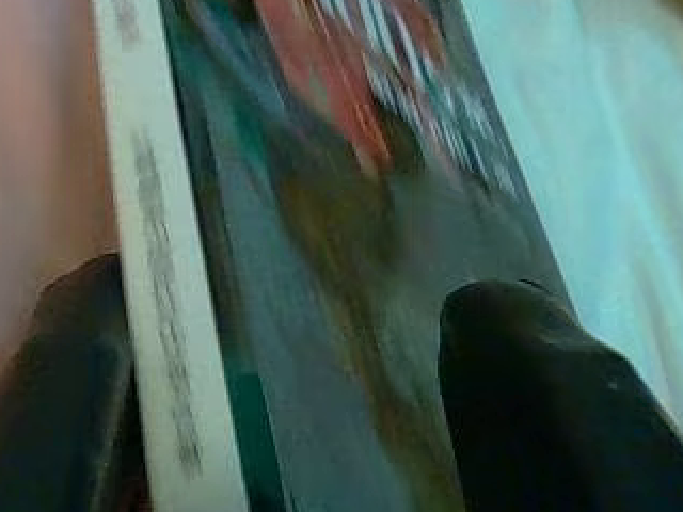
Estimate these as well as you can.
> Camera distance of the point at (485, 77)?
roughly 0.243 meters
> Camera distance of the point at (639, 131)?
roughly 0.272 meters
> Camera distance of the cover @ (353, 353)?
roughly 0.108 meters
